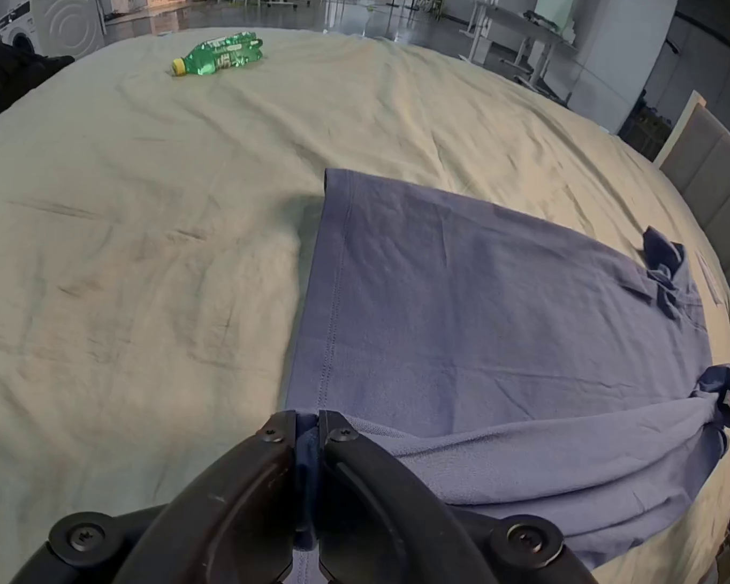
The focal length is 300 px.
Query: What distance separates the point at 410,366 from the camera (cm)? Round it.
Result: roughly 17 cm
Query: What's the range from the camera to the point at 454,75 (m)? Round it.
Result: roughly 0.53 m
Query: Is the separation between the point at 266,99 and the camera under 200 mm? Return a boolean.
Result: false
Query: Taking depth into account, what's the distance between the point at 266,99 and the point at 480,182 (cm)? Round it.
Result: roughly 27 cm
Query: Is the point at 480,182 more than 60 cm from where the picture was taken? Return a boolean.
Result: false
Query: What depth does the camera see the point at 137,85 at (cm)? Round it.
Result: roughly 31 cm
